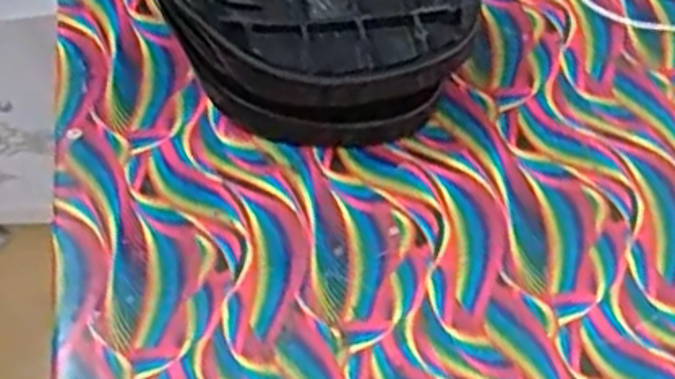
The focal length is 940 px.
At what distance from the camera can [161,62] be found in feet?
1.430

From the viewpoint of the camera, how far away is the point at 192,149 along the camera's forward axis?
1.360ft

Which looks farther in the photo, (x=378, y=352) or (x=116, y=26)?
(x=116, y=26)

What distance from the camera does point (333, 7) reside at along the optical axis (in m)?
0.400

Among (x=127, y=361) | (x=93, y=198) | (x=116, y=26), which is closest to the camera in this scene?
(x=127, y=361)

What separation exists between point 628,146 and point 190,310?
0.200 meters

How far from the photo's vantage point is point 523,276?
381 mm

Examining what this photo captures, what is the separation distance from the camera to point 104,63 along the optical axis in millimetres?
436

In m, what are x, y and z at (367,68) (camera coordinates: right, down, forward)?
(0.012, -0.050, 0.382)

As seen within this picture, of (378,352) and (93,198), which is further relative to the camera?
(93,198)

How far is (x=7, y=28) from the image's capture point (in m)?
0.847

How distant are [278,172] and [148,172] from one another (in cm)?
5.6

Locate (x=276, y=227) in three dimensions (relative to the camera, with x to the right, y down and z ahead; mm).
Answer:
(-25, 15, 394)

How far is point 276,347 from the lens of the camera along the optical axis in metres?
0.370

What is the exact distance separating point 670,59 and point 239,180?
0.208 metres

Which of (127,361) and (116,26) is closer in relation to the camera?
(127,361)

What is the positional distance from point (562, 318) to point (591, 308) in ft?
0.040

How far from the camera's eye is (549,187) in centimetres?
40.2

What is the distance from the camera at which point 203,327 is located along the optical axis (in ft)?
1.221

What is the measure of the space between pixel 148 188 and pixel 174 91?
52 mm

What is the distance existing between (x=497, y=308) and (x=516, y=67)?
120mm

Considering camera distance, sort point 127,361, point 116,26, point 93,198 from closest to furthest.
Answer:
point 127,361, point 93,198, point 116,26

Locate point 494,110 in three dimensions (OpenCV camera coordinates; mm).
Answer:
(70, -36, 421)
